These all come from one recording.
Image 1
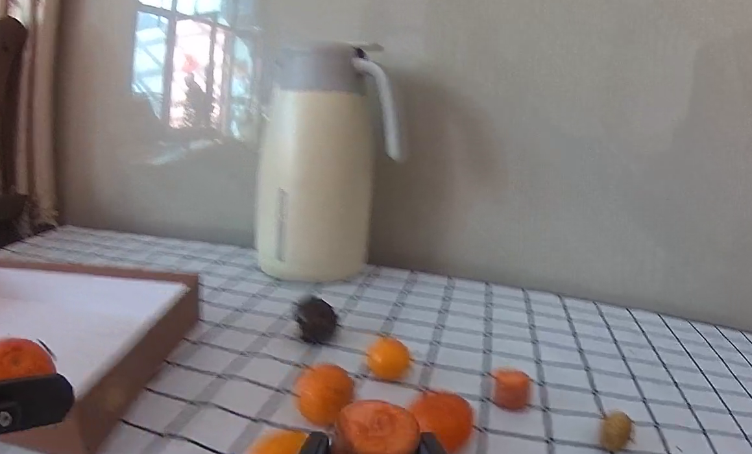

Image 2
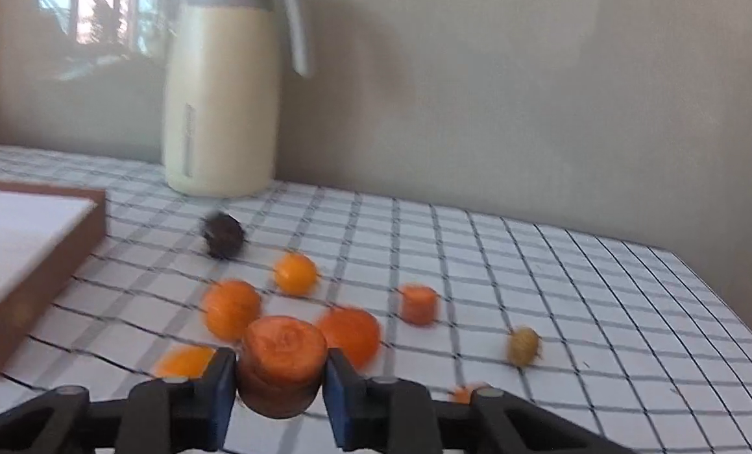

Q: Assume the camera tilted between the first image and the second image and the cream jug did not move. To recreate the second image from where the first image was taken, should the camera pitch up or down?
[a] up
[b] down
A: [b] down
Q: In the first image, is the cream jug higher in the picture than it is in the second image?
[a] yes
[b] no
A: [b] no
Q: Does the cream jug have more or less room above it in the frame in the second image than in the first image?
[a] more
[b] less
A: [b] less
